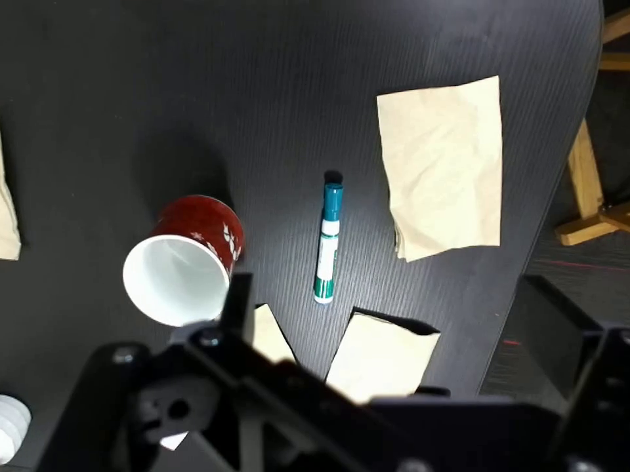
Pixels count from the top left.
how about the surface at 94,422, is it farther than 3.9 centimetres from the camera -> yep
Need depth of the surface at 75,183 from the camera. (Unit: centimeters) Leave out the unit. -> 47.9
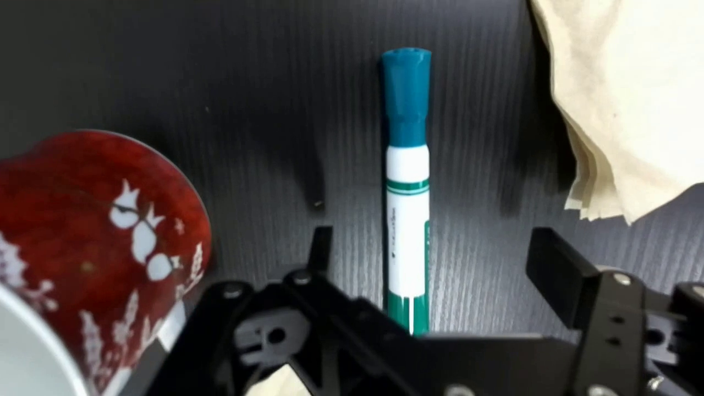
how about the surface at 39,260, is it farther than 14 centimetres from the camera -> nope
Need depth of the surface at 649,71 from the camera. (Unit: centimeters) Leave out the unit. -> 16.2
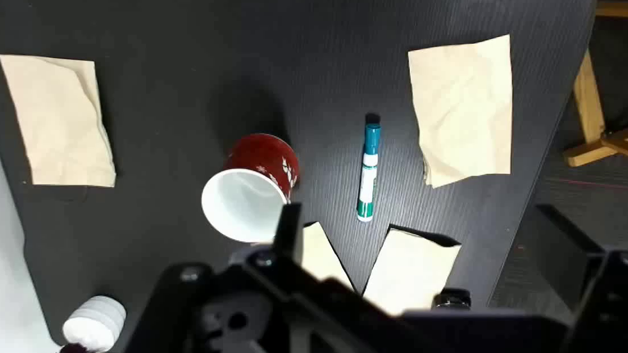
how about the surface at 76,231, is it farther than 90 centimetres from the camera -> nope
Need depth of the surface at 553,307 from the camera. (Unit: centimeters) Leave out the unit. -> 176.4
